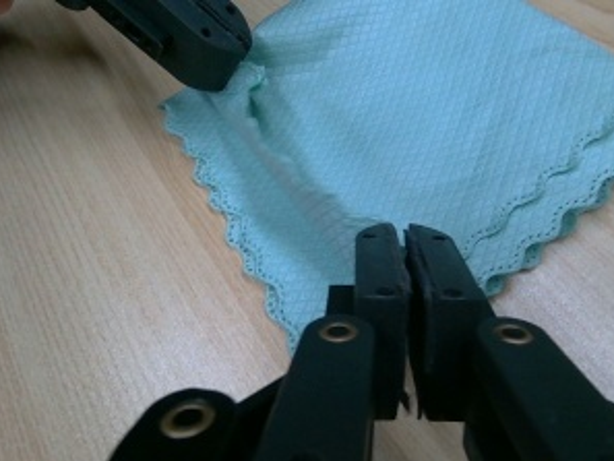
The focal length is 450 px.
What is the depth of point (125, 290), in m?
0.132
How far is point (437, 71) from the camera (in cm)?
15.1
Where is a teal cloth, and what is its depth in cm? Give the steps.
Pixel: (441, 114)
Endpoints: (228, 240), (587, 39)
Size in pixels = √((587 - 228)² + (240 - 39)²) = 411 px
Real size ≈ 12.5 cm
Depth = focal length · real size / size in pixels = 450 · 12.5 / 411 = 13.7 cm
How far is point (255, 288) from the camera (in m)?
0.124
